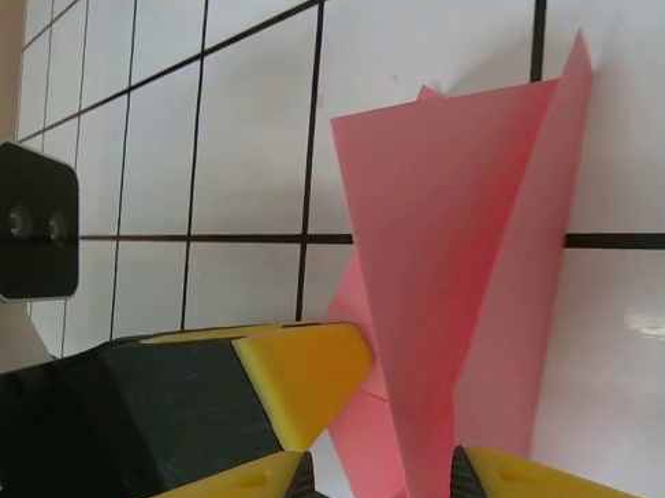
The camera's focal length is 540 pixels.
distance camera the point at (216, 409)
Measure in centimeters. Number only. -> 13.4
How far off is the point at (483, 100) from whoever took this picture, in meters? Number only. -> 0.157
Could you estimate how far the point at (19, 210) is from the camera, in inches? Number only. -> 6.0
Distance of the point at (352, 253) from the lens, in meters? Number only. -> 0.203
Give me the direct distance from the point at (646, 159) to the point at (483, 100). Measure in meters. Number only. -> 0.049
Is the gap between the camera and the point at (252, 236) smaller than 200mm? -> No.
